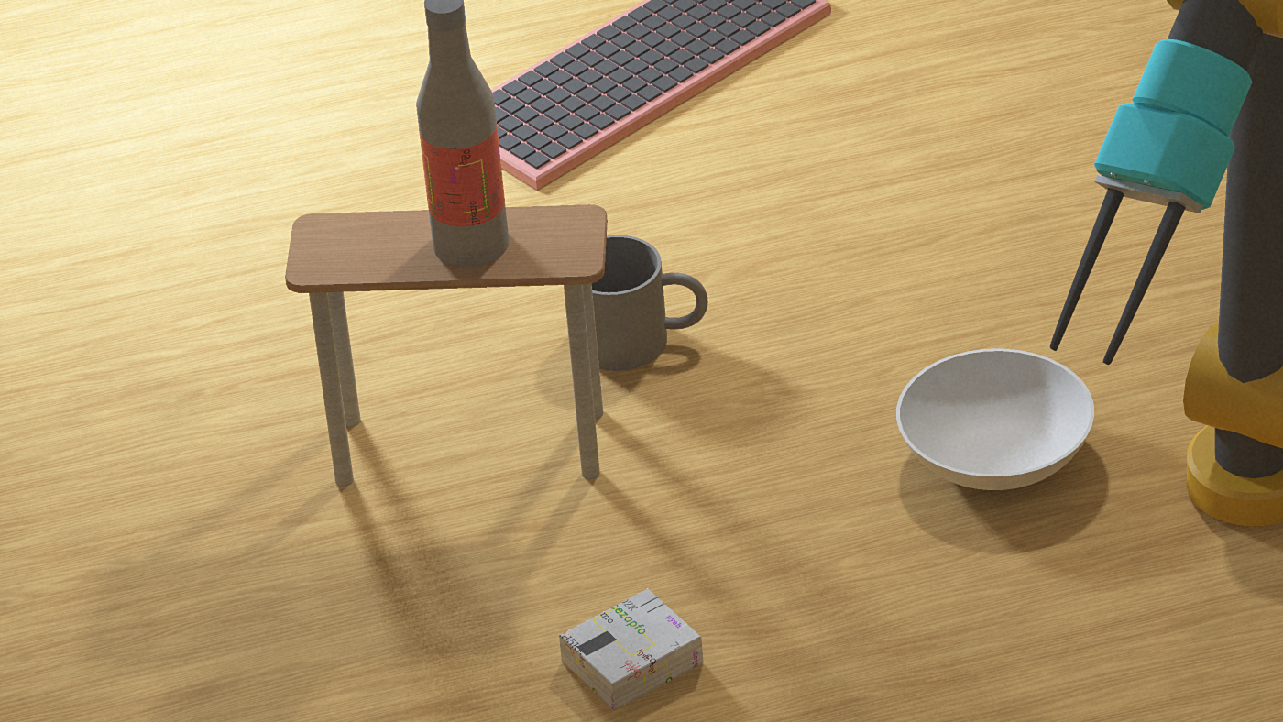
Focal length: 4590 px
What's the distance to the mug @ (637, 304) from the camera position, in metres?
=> roughly 3.75 m
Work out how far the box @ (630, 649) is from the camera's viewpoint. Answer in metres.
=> roughly 3.49 m
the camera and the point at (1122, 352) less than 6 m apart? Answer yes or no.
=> yes
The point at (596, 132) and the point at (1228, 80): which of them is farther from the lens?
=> the point at (596, 132)
